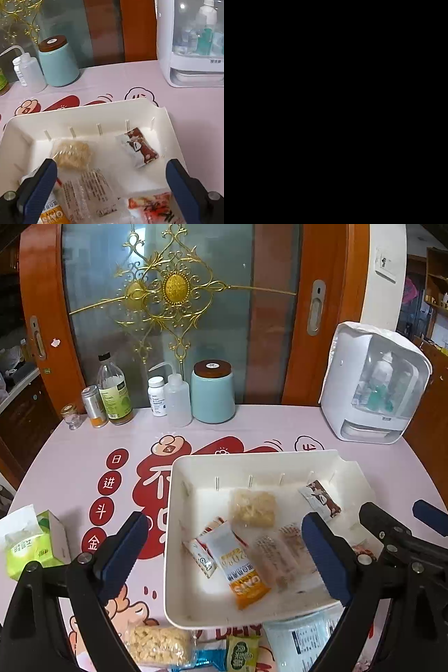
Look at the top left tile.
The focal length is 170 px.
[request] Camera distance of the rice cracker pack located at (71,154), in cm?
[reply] around 30.9 cm
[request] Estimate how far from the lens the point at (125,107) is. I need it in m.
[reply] around 0.321 m
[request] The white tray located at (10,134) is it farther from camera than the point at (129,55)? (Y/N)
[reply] N
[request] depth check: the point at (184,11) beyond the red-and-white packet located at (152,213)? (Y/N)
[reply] Y
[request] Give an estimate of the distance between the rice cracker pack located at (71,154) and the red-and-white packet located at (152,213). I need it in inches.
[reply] around 7.2 in
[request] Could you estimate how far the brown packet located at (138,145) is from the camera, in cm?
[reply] around 32.2 cm
